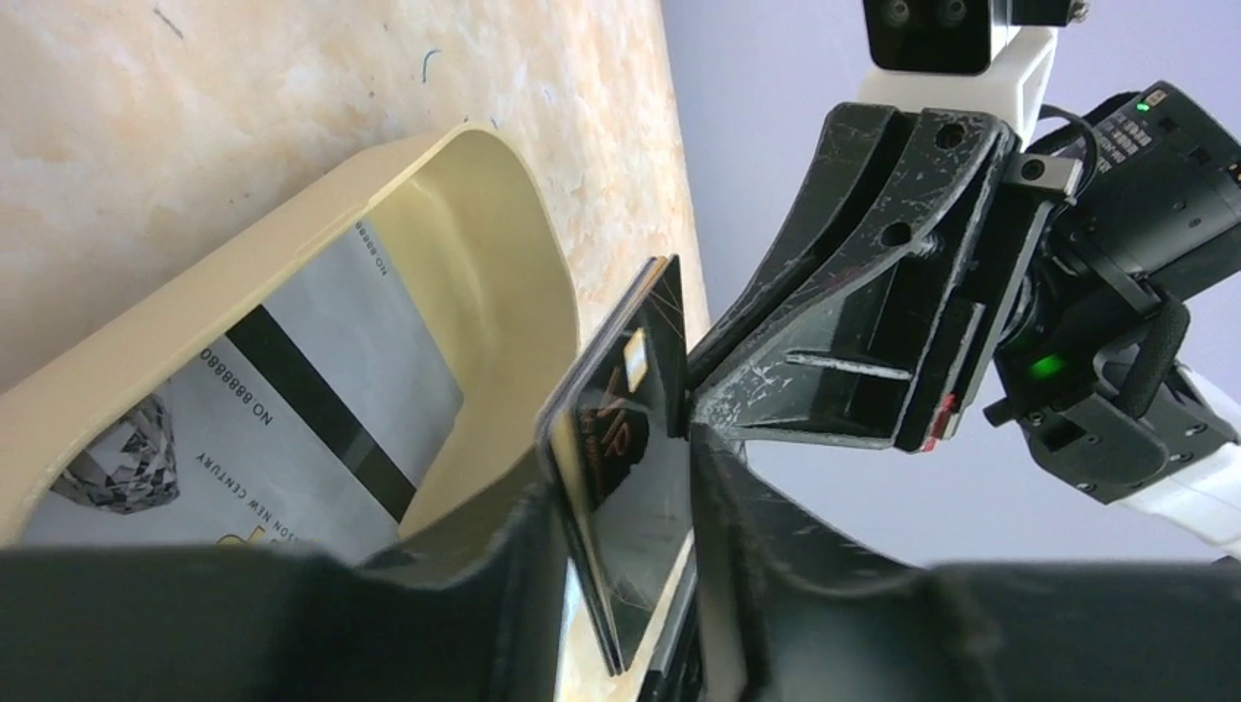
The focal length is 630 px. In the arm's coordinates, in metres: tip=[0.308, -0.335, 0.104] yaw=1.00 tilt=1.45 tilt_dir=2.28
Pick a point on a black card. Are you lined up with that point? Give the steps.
Black card: at (613, 446)
Spot straight below the gripper: (364, 459)
Gap right in the image ≈ -0.024 m (as if seen from straight overhead; perspective puts the point's pixel right of the landing spot)
Gap up in the image ≈ -0.008 m (as if seen from straight overhead; perspective puts the point's pixel above the landing spot)
Image right, in the arm's axes = (cos(yaw), sin(yaw)) = (cos(1.00), sin(1.00)) = (0.540, 0.841)
Image up, in the arm's axes = (-sin(yaw), cos(yaw)) = (-0.841, 0.540)
Move = gap right * image right + gap up * image up = -0.024 * (0.540, 0.841) + (-0.008) * (-0.841, 0.540) = (-0.006, -0.025) m
Goal = tip + move = (0.308, -0.335) + (-0.006, -0.025) = (0.302, -0.360) m
Distance to move = sqrt((-0.006)^2 + (-0.025)^2) = 0.026 m
Lined up (within 0.02 m)? 0.026 >= 0.02, so no
